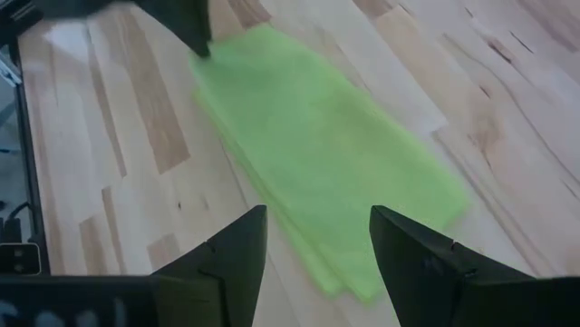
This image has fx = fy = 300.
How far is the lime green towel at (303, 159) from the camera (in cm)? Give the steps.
Actual span ~ 15.8 cm
Opposite edges: (263, 200), (368, 95)
Apparent span = sqrt((368 - 263)**2 + (200 - 95)**2) = 148 px
Distance = focal length * actual span / apparent span = 300 * 15.8 / 148 = 32.0 cm
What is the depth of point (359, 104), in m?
0.31
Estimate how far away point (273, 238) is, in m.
0.30
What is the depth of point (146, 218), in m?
0.35
